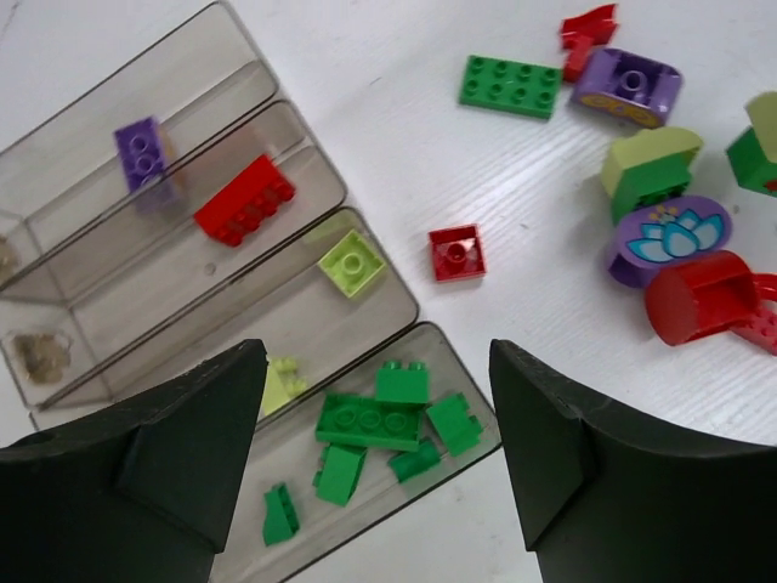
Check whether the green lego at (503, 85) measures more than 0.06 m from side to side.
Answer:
No
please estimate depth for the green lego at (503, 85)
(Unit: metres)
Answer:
Depth: 0.315 m.
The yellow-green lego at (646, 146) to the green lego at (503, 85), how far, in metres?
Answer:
Straight line: 0.100 m.
